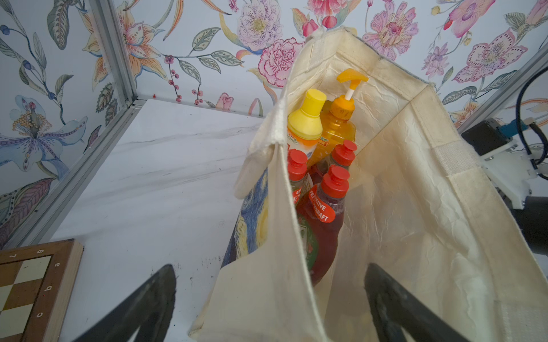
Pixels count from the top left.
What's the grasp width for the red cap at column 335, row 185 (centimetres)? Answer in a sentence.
A grasp on the red cap at column 335, row 185 requires a jaw opening of about 3.0 cm.

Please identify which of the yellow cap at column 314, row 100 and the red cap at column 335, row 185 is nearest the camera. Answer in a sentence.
Of the yellow cap at column 314, row 100 and the red cap at column 335, row 185, the lower depth value goes to the red cap.

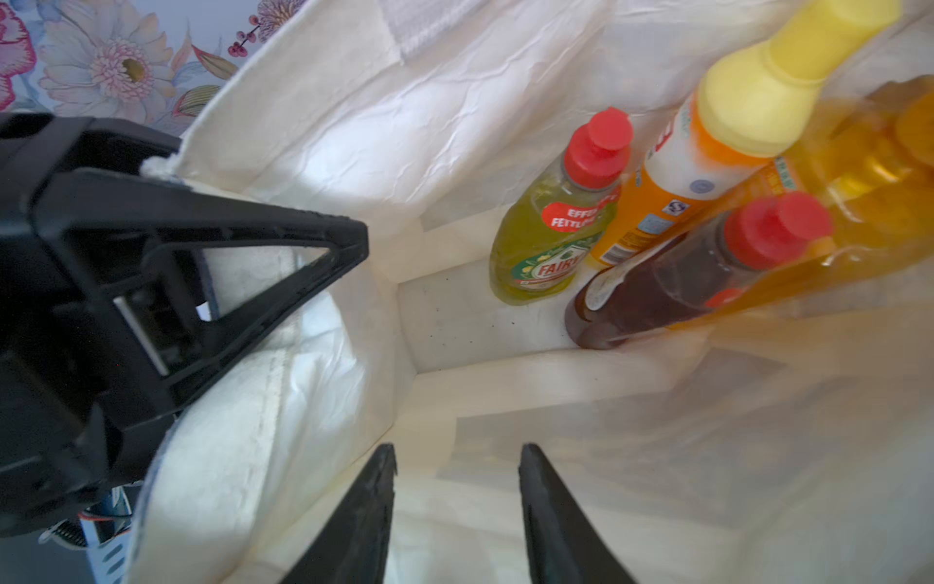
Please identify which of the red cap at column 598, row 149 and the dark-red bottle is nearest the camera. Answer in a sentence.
Of the red cap at column 598, row 149 and the dark-red bottle, the lower depth value goes to the red cap.

